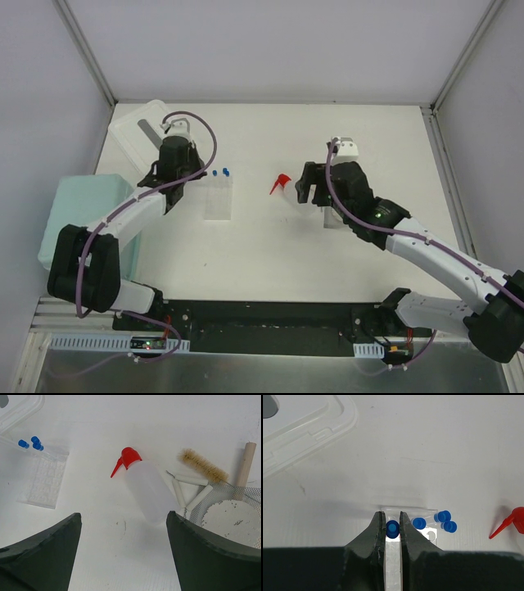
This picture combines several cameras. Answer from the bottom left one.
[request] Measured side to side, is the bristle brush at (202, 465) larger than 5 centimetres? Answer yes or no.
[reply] No
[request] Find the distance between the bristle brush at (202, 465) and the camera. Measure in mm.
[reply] 304 millimetres
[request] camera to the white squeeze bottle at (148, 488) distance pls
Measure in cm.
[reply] 29.0 centimetres
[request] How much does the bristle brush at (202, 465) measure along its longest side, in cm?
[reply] 9.5 centimetres
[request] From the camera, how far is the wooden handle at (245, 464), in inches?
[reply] 10.8 inches
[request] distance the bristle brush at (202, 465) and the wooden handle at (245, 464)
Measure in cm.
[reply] 6.3 centimetres
